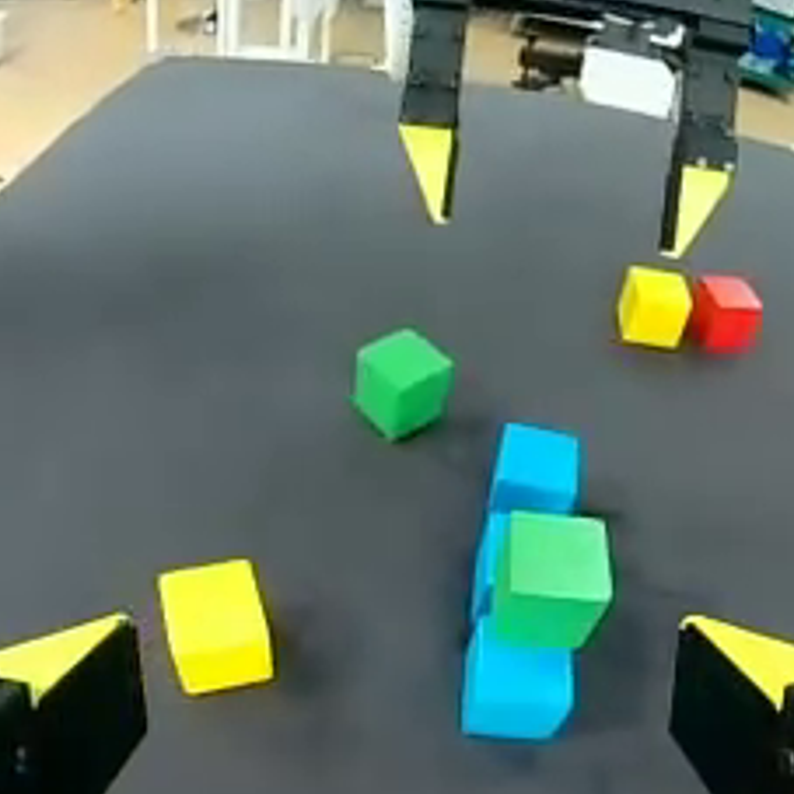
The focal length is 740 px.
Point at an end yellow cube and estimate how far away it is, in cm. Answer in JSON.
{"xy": [659, 306], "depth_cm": 37.7}
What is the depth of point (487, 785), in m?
0.206
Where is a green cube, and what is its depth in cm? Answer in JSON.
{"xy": [400, 393], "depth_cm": 30.0}
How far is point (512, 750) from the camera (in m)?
0.216
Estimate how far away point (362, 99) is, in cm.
60.1
